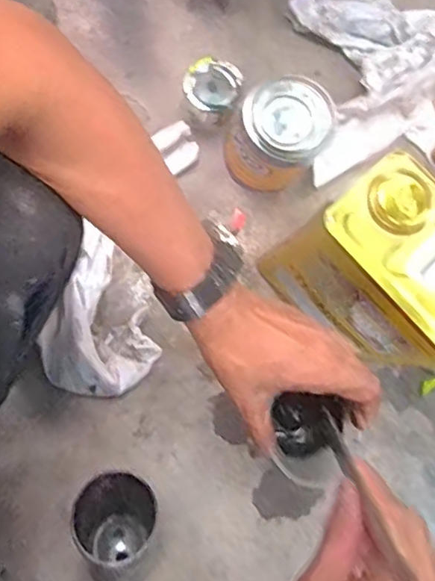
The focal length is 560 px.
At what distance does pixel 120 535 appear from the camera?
63.8cm

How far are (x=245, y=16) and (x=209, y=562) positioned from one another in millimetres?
679

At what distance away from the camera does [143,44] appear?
713 millimetres

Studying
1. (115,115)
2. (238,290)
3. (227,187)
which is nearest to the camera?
(115,115)

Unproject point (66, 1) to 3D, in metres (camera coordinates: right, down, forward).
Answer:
(-0.210, -0.400, 0.704)

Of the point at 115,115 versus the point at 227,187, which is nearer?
the point at 115,115

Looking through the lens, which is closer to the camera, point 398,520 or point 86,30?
point 398,520

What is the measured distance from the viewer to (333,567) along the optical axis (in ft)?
1.15

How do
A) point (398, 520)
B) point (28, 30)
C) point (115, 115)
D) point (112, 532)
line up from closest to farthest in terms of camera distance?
1. point (28, 30)
2. point (115, 115)
3. point (398, 520)
4. point (112, 532)

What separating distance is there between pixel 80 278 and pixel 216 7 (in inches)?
16.77

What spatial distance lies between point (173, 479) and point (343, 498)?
13.60 inches

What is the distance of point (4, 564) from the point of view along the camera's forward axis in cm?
65.8

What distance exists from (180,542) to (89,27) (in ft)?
2.11

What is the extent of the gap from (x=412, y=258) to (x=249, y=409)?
7.18 inches

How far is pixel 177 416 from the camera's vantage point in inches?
27.25

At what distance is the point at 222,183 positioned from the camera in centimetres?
72.4

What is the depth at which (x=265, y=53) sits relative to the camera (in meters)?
0.75

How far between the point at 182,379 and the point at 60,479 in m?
0.17

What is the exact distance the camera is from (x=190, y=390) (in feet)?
2.29

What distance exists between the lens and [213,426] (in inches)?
27.35

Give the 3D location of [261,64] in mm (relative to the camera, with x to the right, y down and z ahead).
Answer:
(62, -315, 750)

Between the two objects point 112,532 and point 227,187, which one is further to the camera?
point 227,187

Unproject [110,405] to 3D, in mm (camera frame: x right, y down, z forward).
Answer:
(-127, 127, 671)
